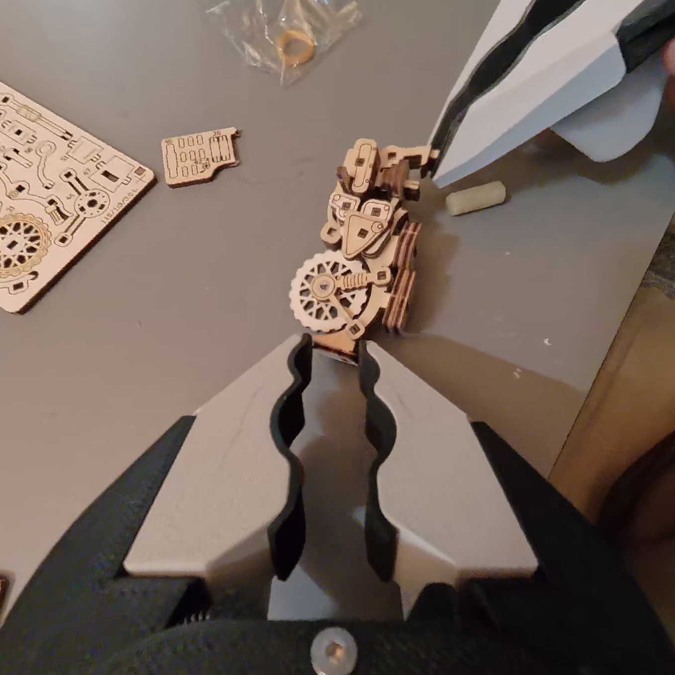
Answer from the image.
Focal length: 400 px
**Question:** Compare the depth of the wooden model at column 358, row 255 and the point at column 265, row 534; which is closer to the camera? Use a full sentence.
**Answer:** Of the wooden model at column 358, row 255 and the point at column 265, row 534, the shallower in depth is the point at column 265, row 534.

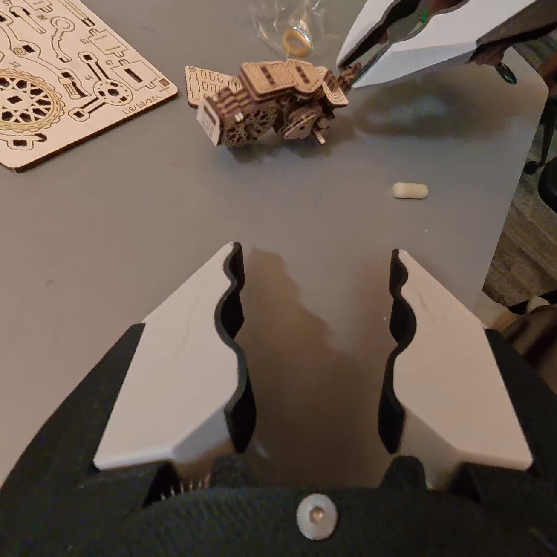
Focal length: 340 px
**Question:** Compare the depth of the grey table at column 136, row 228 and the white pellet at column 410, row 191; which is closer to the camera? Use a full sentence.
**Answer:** Of the grey table at column 136, row 228 and the white pellet at column 410, row 191, the shallower in depth is the grey table.

